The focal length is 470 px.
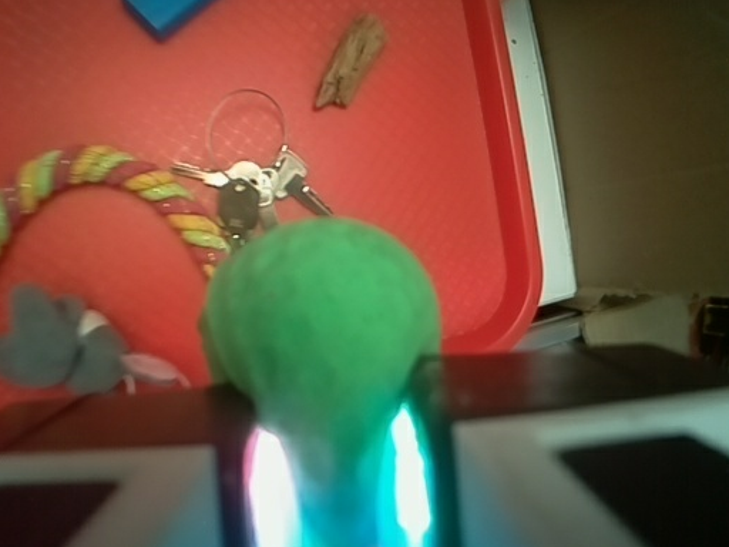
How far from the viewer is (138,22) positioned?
231 mm

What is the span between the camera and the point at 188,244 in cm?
24.5

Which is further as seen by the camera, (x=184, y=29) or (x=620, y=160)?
(x=620, y=160)

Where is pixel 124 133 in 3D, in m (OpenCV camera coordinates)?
(-0.125, -0.073, 0.234)

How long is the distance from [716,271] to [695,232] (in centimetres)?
2.2

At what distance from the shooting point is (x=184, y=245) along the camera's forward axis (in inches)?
9.72

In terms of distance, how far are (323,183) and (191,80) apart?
9.1cm

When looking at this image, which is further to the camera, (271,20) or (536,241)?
(536,241)

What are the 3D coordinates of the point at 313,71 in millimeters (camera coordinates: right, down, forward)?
(-29, -116, 263)

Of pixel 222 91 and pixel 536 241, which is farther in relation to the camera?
pixel 536 241

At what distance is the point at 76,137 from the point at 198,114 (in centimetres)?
6.4

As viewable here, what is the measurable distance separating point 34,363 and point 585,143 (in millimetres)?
331

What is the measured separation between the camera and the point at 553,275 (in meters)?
0.33

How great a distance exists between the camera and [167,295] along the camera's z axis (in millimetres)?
246

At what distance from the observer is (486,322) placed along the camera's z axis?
0.997 ft

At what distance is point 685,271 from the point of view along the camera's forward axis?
25.5 cm

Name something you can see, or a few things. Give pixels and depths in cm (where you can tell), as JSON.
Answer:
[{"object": "green ball", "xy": [322, 311]}, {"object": "red tray", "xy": [477, 121], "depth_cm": 30.0}]

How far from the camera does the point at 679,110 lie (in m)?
0.23
